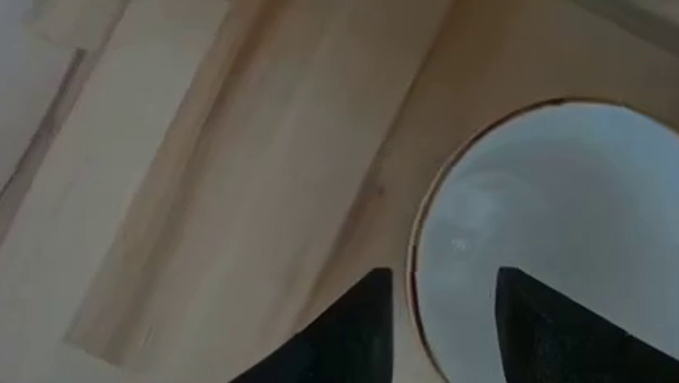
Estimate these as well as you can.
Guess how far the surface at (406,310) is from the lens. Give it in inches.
~10.0 inches
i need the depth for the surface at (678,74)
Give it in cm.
~25.4 centimeters
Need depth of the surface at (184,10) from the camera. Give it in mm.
~263 millimeters
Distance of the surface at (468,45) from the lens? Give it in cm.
~25.8 centimeters
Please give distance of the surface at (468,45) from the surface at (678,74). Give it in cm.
~11.0 centimeters
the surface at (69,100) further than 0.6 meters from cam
nope
